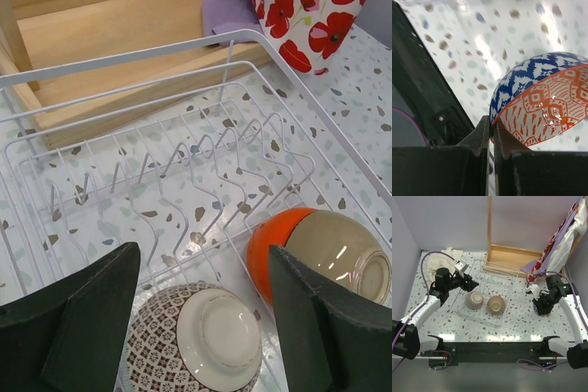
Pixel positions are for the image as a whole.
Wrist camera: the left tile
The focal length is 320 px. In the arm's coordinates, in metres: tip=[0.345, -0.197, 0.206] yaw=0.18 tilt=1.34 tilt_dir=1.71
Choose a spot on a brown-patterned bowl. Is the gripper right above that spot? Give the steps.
Brown-patterned bowl: pixel (165, 339)
Where the gripper would land: (182, 295)
Error right in the picture ≈ -0.011 m
Error up in the picture ≈ -0.031 m
Picture right, in the arm's axes = (cos(yaw), sin(yaw)) = (cos(0.18), sin(0.18)) = (0.984, 0.179)
Picture up, in the arm's axes = (-sin(yaw), cos(yaw)) = (-0.179, 0.984)
Move = error right · picture right + error up · picture up = -0.011 · (0.984, 0.179) + (-0.031) · (-0.179, 0.984) = (-0.005, -0.032) m
New position = tip + move = (0.345, -0.197) + (-0.005, -0.032) = (0.340, -0.229) m
Length of the move = √((-0.005)² + (-0.032)²) = 0.032 m
Lined up (within 0.02 m)? 0.032 ≥ 0.02, so no
